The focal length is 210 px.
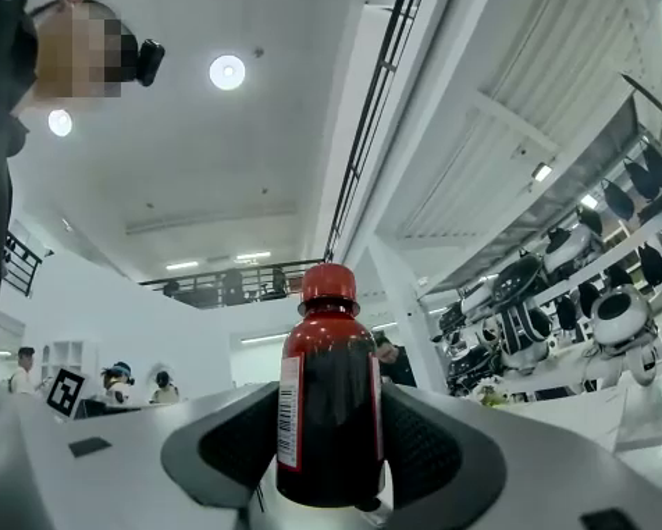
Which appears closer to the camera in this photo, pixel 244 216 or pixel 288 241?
pixel 244 216

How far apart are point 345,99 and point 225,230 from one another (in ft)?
15.693

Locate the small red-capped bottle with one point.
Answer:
(330, 402)

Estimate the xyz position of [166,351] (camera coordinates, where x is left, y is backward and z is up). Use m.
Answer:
(1.943, -1.997, -0.969)

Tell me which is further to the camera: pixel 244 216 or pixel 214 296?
pixel 244 216

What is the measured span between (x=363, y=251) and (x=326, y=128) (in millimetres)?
2639

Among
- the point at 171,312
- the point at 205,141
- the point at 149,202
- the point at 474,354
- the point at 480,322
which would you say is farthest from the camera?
the point at 149,202

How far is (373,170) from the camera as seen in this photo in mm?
1855

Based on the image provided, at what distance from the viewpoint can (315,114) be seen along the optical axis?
12.320 feet

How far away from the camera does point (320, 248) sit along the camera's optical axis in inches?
250.08

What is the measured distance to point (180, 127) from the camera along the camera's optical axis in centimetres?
324.8

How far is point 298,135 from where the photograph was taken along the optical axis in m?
4.181

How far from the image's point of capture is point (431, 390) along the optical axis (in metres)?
1.400

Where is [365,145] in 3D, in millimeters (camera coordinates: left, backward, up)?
(-419, -2493, 1506)

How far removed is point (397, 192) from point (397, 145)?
0.396 metres

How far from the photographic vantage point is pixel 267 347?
4.687 m

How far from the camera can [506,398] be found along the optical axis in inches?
21.82

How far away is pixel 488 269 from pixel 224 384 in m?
2.944
